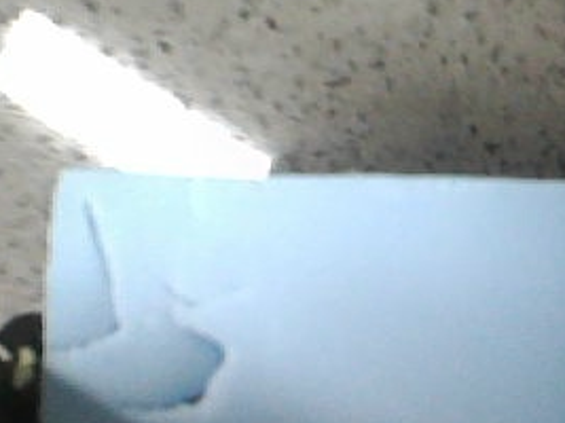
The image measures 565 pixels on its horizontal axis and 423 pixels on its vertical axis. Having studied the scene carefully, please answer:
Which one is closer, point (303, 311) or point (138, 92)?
point (303, 311)

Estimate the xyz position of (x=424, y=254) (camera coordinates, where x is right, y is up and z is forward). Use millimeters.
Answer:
(13, -4, 92)

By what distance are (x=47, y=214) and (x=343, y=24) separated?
0.228 feet

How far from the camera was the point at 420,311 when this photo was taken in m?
0.090

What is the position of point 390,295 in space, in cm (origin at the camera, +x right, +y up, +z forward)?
(0.9, -0.7, 9.1)

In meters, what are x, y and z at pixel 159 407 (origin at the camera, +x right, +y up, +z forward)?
(-0.010, -0.017, 0.092)

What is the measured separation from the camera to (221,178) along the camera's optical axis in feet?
0.317

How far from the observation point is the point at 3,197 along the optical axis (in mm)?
210

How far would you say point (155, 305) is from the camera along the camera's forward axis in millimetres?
93

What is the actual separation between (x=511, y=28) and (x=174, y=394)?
4.71 inches

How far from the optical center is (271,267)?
0.092 m

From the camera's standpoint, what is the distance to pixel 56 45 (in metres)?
0.205

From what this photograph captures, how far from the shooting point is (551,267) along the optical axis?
9.3 centimetres

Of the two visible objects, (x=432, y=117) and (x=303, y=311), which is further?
(x=432, y=117)

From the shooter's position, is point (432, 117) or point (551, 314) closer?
point (551, 314)

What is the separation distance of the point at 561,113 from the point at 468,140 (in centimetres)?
1.8

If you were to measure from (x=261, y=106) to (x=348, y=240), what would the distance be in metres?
0.108

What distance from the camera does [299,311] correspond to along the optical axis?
0.297 feet

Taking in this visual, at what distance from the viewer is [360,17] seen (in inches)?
7.62
